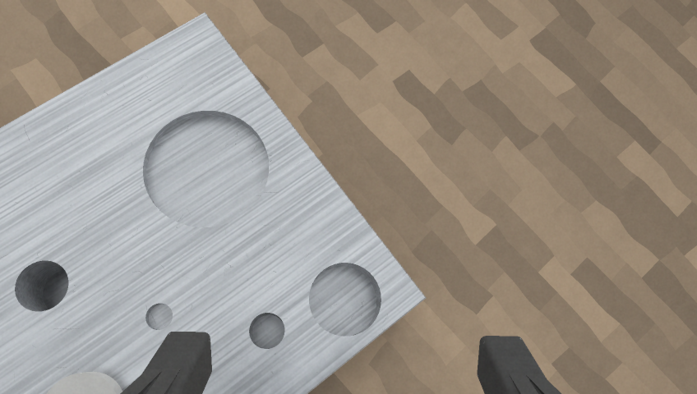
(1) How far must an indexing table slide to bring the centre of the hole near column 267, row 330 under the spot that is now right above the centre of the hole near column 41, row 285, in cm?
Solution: 9
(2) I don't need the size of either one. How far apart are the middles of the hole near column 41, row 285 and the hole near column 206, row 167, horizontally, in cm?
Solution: 8
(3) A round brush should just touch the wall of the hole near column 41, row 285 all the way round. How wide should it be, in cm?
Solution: 2
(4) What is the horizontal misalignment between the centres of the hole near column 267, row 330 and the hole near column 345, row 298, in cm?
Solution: 3
